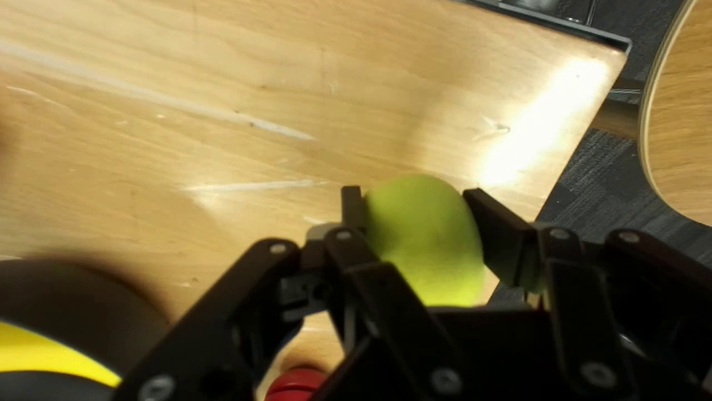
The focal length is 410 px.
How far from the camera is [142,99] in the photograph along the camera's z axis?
0.189m

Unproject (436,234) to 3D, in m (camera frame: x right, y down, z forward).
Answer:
(0.028, 0.011, 0.142)

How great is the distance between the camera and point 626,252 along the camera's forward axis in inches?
4.44

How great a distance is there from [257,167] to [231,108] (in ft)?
0.102

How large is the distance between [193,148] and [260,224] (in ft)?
0.171

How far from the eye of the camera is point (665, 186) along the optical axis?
32.2cm

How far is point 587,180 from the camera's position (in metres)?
1.213

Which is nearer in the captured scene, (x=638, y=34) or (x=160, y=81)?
(x=160, y=81)

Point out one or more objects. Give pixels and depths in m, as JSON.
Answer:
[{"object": "yellow ball", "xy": [425, 245], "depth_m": 0.141}, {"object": "wooden stool", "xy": [685, 139], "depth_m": 0.298}]

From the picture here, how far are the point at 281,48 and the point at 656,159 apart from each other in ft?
0.939

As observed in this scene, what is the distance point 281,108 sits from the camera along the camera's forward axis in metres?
0.190

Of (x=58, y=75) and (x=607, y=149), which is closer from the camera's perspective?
(x=58, y=75)

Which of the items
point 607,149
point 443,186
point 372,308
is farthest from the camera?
point 607,149

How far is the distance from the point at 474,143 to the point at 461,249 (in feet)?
0.244

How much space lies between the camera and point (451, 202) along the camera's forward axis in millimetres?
151

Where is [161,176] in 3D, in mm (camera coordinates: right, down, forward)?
(-101, -13, 209)

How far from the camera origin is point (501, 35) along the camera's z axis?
0.569 ft

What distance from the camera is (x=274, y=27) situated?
0.173m
